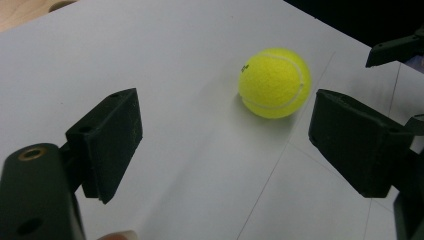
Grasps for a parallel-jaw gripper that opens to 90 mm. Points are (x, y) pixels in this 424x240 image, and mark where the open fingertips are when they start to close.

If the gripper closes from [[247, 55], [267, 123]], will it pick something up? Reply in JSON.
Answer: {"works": true}

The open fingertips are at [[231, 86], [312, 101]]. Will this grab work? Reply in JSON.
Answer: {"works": true}

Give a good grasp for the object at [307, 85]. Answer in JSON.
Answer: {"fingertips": [[232, 63], [312, 112]]}

